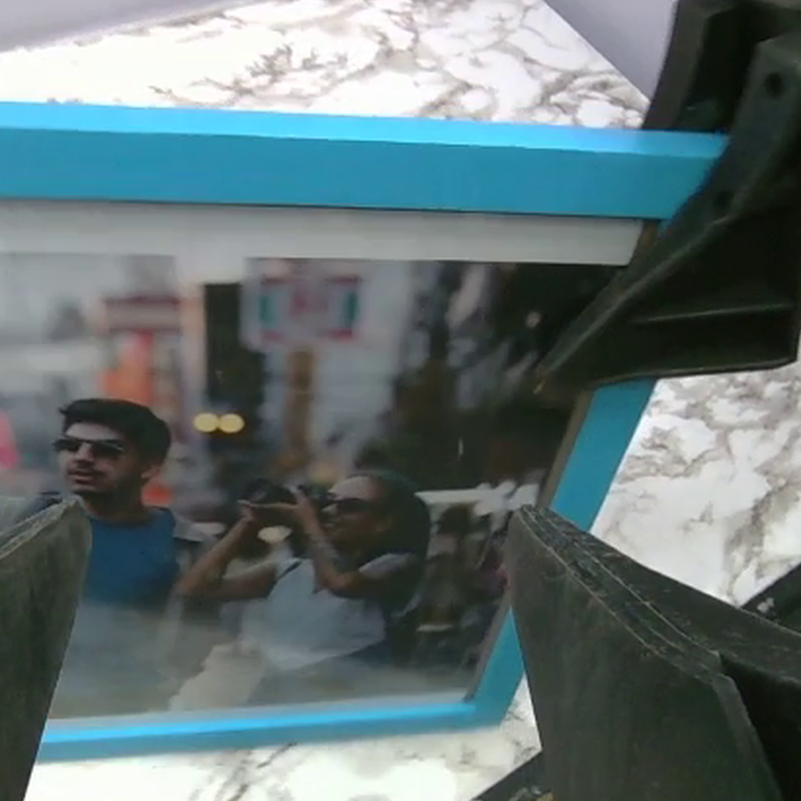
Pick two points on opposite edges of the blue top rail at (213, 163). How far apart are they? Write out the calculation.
True size ≈ 2.3 cm
Endpoints: (212, 202), (215, 112)
Apparent size = √((215 − 212)² + (202 − 112)²) = 90 px
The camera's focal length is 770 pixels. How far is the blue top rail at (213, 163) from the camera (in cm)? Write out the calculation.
Distance = focal length × true size ÷ apparent size = 770 × 2.3 ÷ 90 = 19.7 cm
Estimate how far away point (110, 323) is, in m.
0.235
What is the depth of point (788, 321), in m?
0.239
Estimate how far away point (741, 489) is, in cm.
55.9
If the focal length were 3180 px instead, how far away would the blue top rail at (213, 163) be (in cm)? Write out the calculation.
Distance = focal length × true size ÷ apparent size = 3180 × 2.3 ÷ 90 = 81.3 cm
